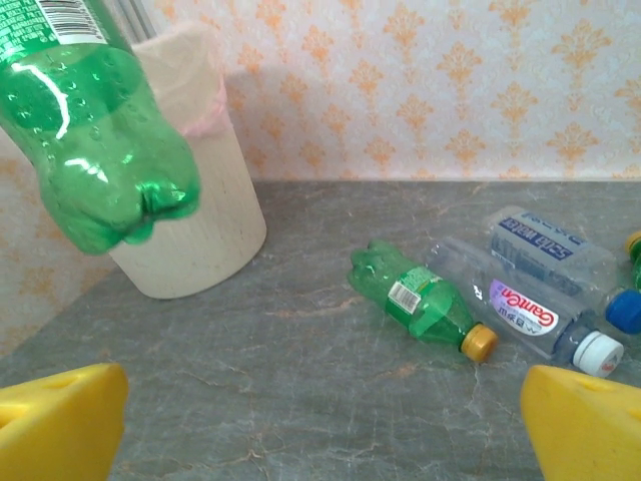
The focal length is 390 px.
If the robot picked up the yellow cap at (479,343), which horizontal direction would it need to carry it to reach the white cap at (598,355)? Right
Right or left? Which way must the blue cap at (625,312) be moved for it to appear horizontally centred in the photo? Left
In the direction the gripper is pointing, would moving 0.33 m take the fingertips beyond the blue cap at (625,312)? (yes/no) Yes
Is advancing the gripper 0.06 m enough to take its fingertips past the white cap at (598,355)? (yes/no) No
